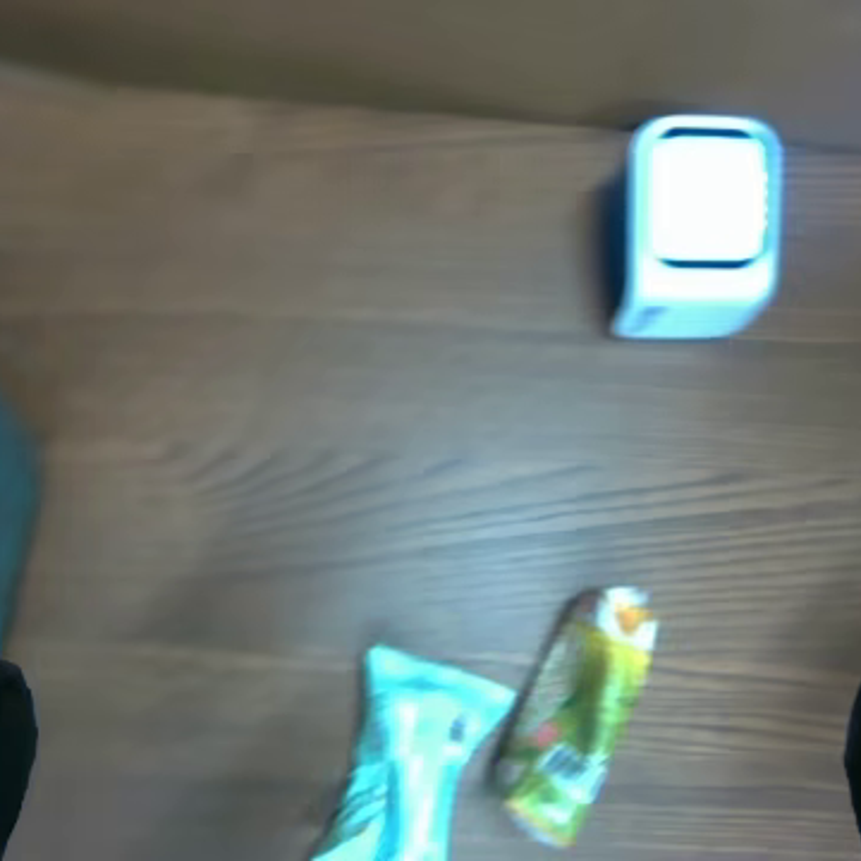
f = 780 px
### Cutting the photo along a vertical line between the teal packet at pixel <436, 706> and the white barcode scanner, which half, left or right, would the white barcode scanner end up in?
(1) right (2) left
1

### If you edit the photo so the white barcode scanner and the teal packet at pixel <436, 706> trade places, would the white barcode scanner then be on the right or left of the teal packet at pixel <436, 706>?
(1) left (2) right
1

